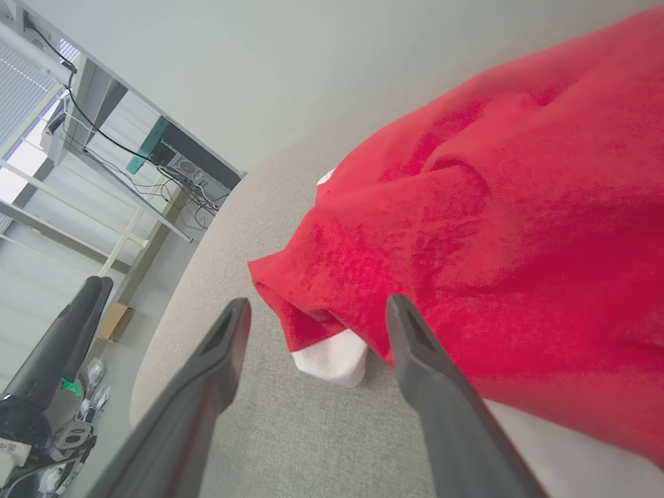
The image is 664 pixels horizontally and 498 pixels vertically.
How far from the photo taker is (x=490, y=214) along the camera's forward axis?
0.13 meters

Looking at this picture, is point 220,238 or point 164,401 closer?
point 164,401

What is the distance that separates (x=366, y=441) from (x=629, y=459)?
111 millimetres

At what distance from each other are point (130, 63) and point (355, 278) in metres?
1.02

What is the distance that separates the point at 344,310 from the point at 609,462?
107mm

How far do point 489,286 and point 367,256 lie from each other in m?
0.05

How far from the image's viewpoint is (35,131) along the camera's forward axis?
6.684ft

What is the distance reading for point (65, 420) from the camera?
0.712 feet

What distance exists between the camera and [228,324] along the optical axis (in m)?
0.09

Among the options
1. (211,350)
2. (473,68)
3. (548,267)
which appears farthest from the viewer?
(473,68)

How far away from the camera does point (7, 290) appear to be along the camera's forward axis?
1.90 meters

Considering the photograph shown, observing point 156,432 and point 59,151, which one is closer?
point 156,432

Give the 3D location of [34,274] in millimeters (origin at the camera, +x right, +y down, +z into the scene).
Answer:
(-1845, 156, 1984)

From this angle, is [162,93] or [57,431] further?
[162,93]

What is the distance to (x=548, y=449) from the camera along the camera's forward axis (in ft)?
0.40

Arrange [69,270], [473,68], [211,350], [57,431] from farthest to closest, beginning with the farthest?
1. [69,270]
2. [473,68]
3. [57,431]
4. [211,350]

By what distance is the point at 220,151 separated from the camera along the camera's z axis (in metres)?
1.09

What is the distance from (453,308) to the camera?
0.14 meters

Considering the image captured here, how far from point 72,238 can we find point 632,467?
270.7 centimetres

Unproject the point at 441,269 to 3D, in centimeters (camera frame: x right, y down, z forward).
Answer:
(4.5, 0.9, 14.3)

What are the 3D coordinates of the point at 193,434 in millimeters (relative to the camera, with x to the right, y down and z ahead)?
(-27, 36, 62)

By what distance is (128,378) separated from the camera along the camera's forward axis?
152.4 cm

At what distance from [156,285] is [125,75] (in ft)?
4.69
